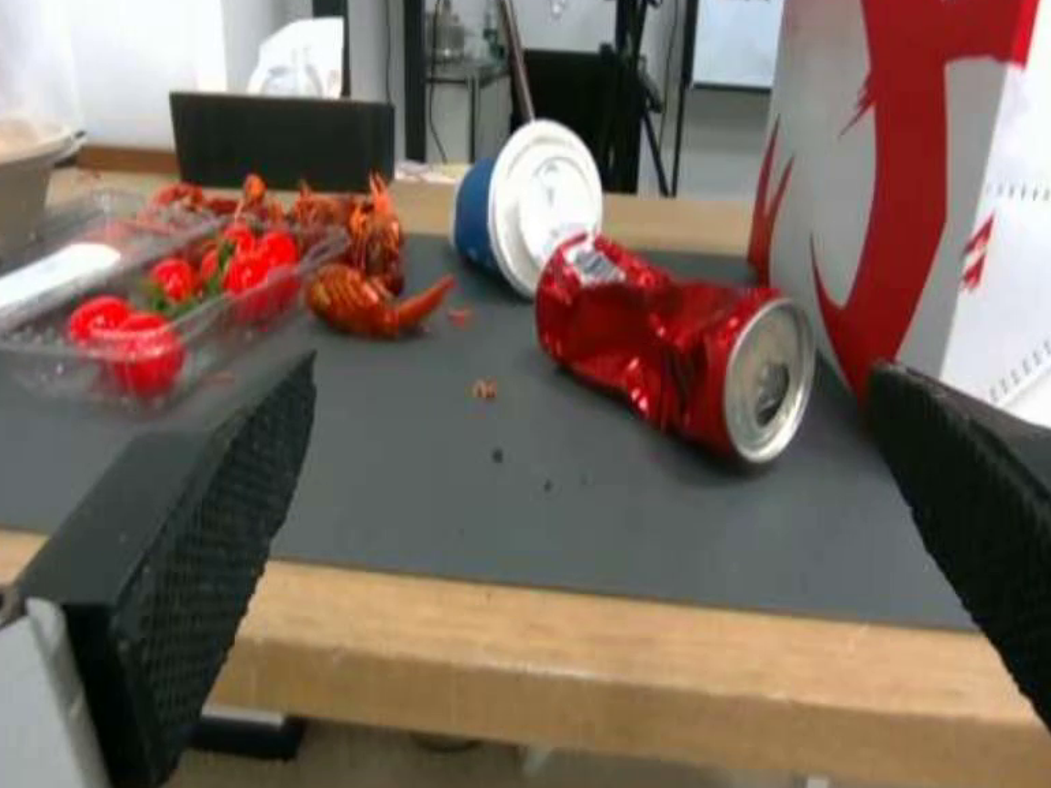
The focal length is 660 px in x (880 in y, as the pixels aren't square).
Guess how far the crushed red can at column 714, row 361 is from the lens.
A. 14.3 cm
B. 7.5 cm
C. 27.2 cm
C
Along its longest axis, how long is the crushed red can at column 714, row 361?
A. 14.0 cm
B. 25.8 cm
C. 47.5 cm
A
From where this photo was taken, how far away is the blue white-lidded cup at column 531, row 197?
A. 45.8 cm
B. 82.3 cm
A
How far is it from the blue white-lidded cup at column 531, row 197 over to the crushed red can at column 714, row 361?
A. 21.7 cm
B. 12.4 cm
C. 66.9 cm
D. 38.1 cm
A
